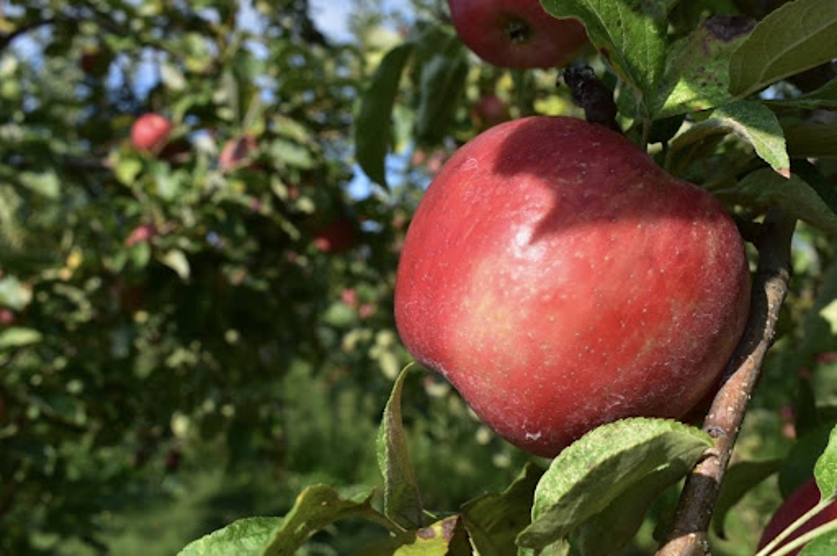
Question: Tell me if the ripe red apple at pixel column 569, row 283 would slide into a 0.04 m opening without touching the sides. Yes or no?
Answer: No.

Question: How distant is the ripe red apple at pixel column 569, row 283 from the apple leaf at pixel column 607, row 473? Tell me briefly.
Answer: Straight line: 0.051 m.

